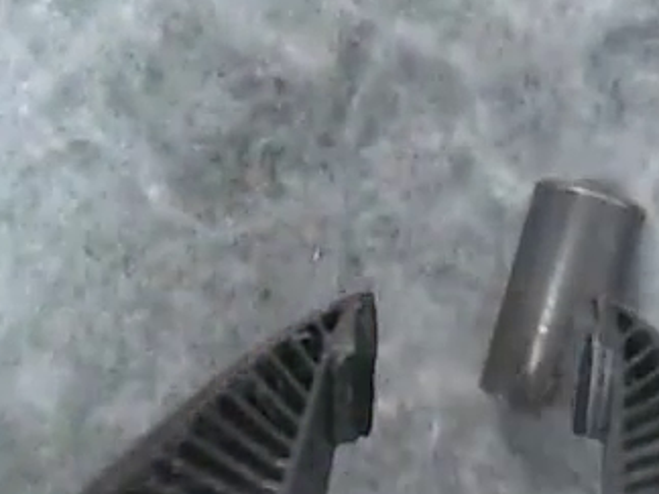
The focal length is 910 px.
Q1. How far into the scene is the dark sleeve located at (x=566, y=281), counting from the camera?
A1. 14.7 centimetres

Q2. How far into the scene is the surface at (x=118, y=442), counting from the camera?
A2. 17.0 centimetres

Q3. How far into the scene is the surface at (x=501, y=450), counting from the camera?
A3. 15.5 centimetres

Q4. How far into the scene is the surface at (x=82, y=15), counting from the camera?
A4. 17.3 centimetres

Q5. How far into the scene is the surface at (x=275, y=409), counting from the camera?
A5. 10.7 centimetres

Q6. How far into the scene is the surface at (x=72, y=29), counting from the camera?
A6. 17.4 centimetres

